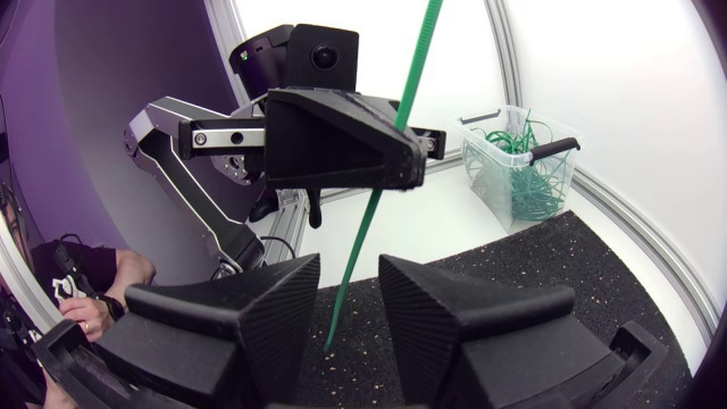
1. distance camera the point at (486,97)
around 66.1 cm
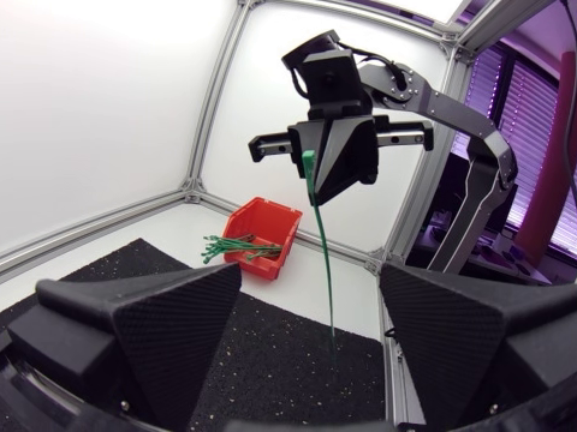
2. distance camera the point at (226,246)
around 55.3 cm
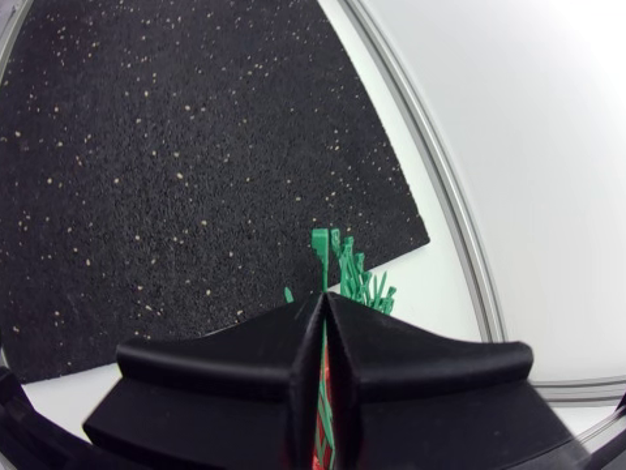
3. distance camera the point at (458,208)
around 47.3 cm
